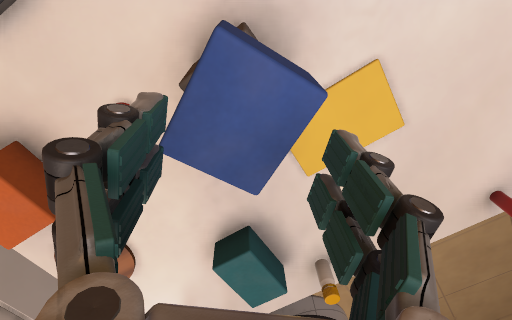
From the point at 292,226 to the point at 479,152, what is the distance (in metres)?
0.258

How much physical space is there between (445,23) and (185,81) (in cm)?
26.7

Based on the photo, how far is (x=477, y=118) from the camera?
13.72 inches

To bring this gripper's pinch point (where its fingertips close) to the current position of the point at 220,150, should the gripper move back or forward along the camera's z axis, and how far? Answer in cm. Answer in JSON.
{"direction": "forward", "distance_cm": 4.8}

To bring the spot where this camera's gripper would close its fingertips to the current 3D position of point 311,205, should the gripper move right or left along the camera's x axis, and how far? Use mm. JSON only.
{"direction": "right", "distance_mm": 37}

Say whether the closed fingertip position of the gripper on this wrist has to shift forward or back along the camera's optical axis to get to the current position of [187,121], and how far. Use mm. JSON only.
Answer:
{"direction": "forward", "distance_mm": 37}

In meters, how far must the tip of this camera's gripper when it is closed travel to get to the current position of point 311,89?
0.068

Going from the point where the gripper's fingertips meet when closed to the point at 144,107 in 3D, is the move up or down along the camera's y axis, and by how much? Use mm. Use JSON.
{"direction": "up", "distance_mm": 25}

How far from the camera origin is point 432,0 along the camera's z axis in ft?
0.936

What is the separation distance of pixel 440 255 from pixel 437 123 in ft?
5.771

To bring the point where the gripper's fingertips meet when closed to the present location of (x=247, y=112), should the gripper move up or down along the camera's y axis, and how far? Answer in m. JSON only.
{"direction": "up", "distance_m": 0.033}

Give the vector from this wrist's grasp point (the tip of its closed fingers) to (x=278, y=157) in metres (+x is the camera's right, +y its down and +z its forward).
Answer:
(0.021, -0.004, 0.053)

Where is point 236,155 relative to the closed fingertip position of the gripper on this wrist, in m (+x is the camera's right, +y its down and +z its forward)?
(-0.008, -0.006, 0.050)

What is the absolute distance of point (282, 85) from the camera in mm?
178

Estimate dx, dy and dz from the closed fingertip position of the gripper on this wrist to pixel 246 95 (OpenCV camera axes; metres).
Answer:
(0.000, -0.042, 0.031)

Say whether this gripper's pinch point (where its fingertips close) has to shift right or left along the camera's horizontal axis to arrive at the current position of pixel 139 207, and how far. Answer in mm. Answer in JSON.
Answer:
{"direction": "left", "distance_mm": 45}

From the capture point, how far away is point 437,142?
362 millimetres

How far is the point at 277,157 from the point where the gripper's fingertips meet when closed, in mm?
57

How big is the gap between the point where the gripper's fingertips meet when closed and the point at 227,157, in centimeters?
5.3

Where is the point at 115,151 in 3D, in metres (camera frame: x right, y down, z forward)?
(-0.043, -0.003, 0.090)
